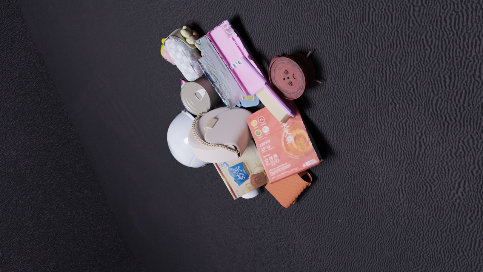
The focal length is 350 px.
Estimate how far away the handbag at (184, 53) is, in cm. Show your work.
Edges: (186, 25), (186, 80)
True span ~ 18.6 cm
Span in pixels = 80 - 25 = 55 px
Depth = focal length * true span / span in pixels = 350 * 18.6 / 55 = 118.4 cm
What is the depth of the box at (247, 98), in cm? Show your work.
Edges: (238, 60), (241, 107)
True span ~ 15.1 cm
Span in pixels = sqrt((241 - 238)**2 + (107 - 60)**2) = 47 px
Depth = focal length * true span / span in pixels = 350 * 15.1 / 47 = 112.4 cm
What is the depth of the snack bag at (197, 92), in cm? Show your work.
Edges: (180, 96), (219, 96)
True span ~ 15.1 cm
Span in pixels = 219 - 180 = 39 px
Depth = focal length * true span / span in pixels = 350 * 15.1 / 39 = 135.5 cm
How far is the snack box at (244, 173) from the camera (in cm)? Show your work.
Edges: (251, 139), (234, 199)
True span ~ 21.5 cm
Span in pixels = sqrt((251 - 234)**2 + (199 - 139)**2) = 62 px
Depth = focal length * true span / span in pixels = 350 * 21.5 / 62 = 121.4 cm
